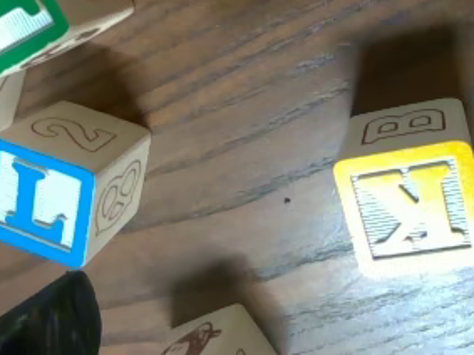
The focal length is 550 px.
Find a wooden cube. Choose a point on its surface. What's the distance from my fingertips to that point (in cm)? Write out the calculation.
Where the fingertips would meet: at (316, 309), depth ≈ 9.5 cm
Wooden cube: at (67, 159), depth ≈ 13.3 cm
Forward = object depth - fingertip depth = 13.3 - 9.5 = 3.8 cm
Right of the fingertips ≈ -6.1 cm
Down from the fingertips ≈ -2.3 cm
Distance = sqrt(forward^2 + right^2 + down^2) = sqrt(3.8^2 + (-6.1)^2 + (-2.3)^2) = 7.5 cm
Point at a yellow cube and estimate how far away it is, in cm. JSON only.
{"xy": [407, 178], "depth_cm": 11.7}
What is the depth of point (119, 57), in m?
0.15
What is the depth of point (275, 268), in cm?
16.6
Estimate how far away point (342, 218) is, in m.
0.16
